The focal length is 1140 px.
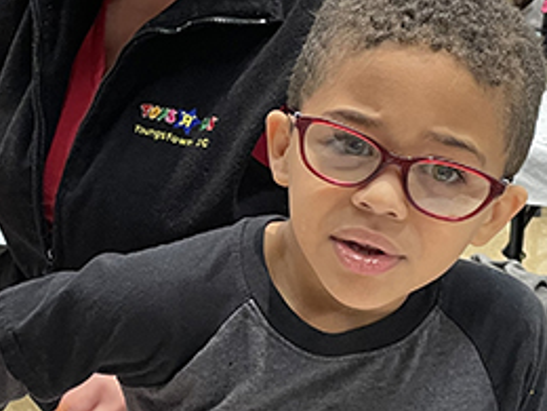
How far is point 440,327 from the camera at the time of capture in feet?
3.43

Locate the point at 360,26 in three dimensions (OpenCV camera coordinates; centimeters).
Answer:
(7, -15, 99)

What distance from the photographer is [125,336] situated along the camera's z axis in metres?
0.99

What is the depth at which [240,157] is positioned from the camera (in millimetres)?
1294

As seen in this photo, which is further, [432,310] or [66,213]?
[66,213]

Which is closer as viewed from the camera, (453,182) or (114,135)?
(453,182)

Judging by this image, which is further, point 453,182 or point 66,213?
point 66,213

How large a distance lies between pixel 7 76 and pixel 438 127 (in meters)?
0.72

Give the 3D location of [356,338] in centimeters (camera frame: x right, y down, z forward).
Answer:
(7, 12, 103)

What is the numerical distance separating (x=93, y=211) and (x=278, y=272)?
39 centimetres

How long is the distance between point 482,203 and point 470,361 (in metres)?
0.16

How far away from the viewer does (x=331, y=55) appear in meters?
1.01

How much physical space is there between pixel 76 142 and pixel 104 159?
0.04 m

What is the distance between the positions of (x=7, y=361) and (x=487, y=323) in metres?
0.43

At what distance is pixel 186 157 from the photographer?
1.32 meters

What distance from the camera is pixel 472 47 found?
37.8 inches

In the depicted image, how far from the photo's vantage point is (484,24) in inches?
38.5

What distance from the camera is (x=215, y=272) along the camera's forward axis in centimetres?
104

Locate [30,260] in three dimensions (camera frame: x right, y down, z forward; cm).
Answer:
(-32, 7, 148)

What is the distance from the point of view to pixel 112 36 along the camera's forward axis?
4.83 ft

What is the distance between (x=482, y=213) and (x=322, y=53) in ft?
0.65
